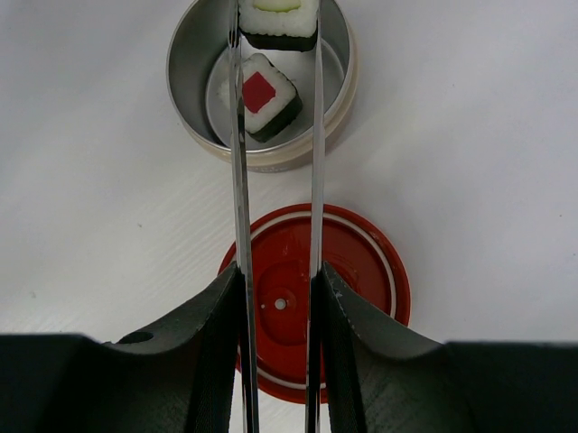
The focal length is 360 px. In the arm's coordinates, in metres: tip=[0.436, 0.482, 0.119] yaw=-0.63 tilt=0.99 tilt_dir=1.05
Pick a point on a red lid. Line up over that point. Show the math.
Red lid: pixel (361, 271)
Going straight down, the gripper lands at: (300, 264)
Error right in the image ≈ 0.037 m
Error up in the image ≈ -0.005 m
Image right, in the arm's axes = (cos(yaw), sin(yaw)) = (cos(-0.63), sin(-0.63)) = (0.808, -0.589)
Image up, in the arm's axes = (-sin(yaw), cos(yaw)) = (0.589, 0.808)
Move = error right × image right + error up × image up = 0.037 × (0.808, -0.589) + (-0.005) × (0.589, 0.808) = (0.027, -0.026) m
New position = tip + move = (0.436, 0.482) + (0.027, -0.026) = (0.463, 0.456) m
Length of the move = √(0.027² + (-0.026)²) = 0.037 m
Lined up to begin with (within 0.02 m)? 0.037 ≥ 0.02, so no
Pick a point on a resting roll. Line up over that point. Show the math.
Resting roll: pixel (263, 95)
Going straight down, the gripper lands at: (300, 264)
Error right in the image ≈ -0.022 m
Error up in the image ≈ 0.105 m
Image right, in the arm's axes = (cos(yaw), sin(yaw)) = (cos(-0.63), sin(-0.63)) = (0.808, -0.589)
Image up, in the arm's axes = (-sin(yaw), cos(yaw)) = (0.589, 0.808)
Move = error right × image right + error up × image up = -0.022 × (0.808, -0.589) + 0.105 × (0.589, 0.808) = (0.044, 0.098) m
New position = tip + move = (0.436, 0.482) + (0.044, 0.098) = (0.480, 0.580) m
Length of the move = √(0.044² + 0.098²) = 0.107 m
Lined up to begin with (within 0.02 m)? 0.107 ≥ 0.02, so no
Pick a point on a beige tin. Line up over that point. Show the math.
Beige tin: pixel (272, 161)
Going straight down, the gripper lands at: (300, 264)
Error right in the image ≈ -0.014 m
Error up in the image ≈ 0.059 m
Image right, in the arm's axes = (cos(yaw), sin(yaw)) = (cos(-0.63), sin(-0.63)) = (0.808, -0.589)
Image up, in the arm's axes = (-sin(yaw), cos(yaw)) = (0.589, 0.808)
Move = error right × image right + error up × image up = -0.014 × (0.808, -0.589) + 0.059 × (0.589, 0.808) = (0.023, 0.056) m
New position = tip + move = (0.436, 0.482) + (0.023, 0.056) = (0.459, 0.538) m
Length of the move = √(0.023² + 0.056²) = 0.061 m
Lined up to begin with (within 0.02 m)? 0.061 ≥ 0.02, so no
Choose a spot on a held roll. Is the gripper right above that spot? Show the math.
Held roll: pixel (278, 27)
Going straight down, the gripper lands at: (300, 264)
Error right in the image ≈ -0.001 m
Error up in the image ≈ 0.107 m
Image right, in the arm's axes = (cos(yaw), sin(yaw)) = (cos(-0.63), sin(-0.63)) = (0.808, -0.589)
Image up, in the arm's axes = (-sin(yaw), cos(yaw)) = (0.589, 0.808)
Move = error right × image right + error up × image up = -0.001 × (0.808, -0.589) + 0.107 × (0.589, 0.808) = (0.062, 0.087) m
New position = tip + move = (0.436, 0.482) + (0.062, 0.087) = (0.498, 0.569) m
Length of the move = √(0.062² + 0.087²) = 0.107 m
Lined up (within 0.02 m)? 0.107 ≥ 0.02, so no
